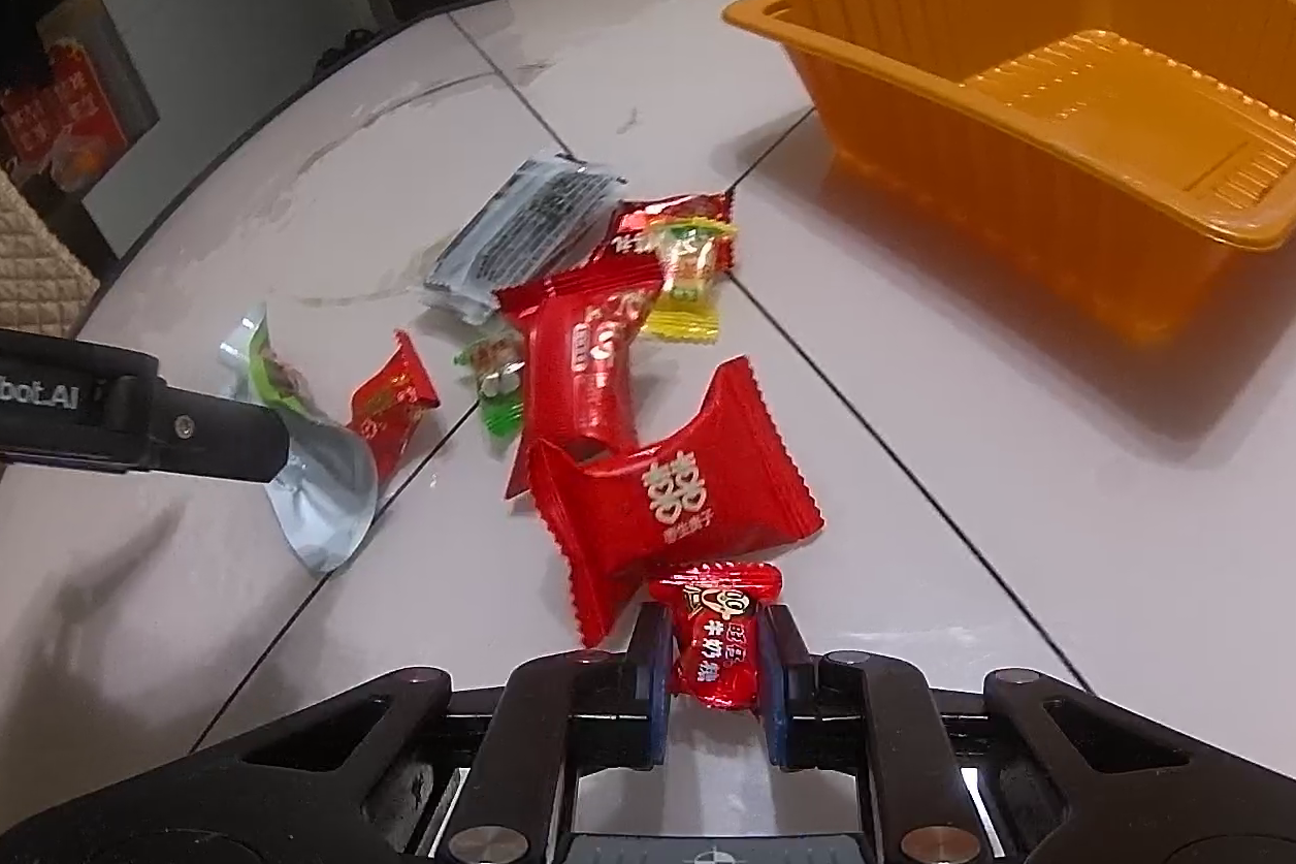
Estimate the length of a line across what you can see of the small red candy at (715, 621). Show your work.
True span ≈ 2.8 cm
Edges: (715, 565), (715, 709)
Span in the image = 709 − 565 = 144 px
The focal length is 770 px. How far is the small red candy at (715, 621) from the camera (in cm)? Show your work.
Distance from the camera = focal length × true span ÷ span in the image = 770 × 2.8 ÷ 144 = 15.0 cm
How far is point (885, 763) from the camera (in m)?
0.07
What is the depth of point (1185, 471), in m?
0.19
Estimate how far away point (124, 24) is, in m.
1.45
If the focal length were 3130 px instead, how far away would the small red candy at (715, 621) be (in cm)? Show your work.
Distance from the camera = focal length × true span ÷ span in the image = 3130 × 2.8 ÷ 144 = 60.9 cm
